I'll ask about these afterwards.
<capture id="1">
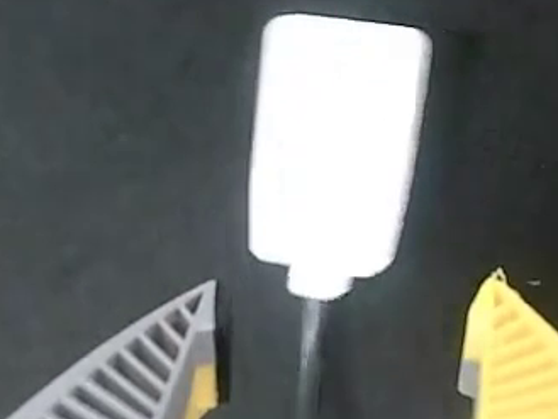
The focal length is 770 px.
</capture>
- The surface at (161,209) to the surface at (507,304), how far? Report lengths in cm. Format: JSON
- {"value_cm": 8.7}
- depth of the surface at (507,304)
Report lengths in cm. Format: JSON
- {"value_cm": 12.6}
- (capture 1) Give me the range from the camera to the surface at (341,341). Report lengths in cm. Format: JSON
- {"value_cm": 17.9}
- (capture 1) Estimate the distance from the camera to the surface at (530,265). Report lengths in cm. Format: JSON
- {"value_cm": 17.1}
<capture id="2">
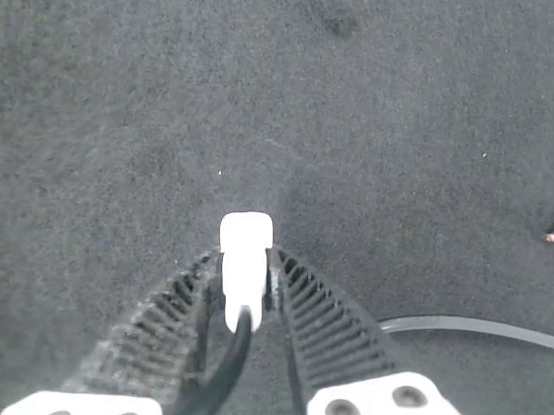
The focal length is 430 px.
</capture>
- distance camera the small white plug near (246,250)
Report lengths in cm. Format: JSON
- {"value_cm": 12.8}
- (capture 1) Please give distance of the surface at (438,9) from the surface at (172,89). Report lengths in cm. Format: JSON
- {"value_cm": 6.3}
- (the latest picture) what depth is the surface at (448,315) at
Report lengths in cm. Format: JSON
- {"value_cm": 17.3}
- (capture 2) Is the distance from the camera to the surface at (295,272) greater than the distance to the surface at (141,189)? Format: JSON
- {"value": false}
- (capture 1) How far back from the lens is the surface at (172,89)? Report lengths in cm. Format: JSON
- {"value_cm": 17.8}
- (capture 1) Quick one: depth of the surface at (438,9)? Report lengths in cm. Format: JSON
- {"value_cm": 16.8}
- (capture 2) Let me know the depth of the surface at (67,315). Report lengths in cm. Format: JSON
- {"value_cm": 15.5}
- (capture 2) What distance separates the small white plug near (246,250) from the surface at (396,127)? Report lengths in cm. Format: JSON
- {"value_cm": 8.7}
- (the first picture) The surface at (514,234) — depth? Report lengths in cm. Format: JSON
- {"value_cm": 17.1}
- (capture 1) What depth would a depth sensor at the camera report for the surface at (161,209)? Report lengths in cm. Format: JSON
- {"value_cm": 18.2}
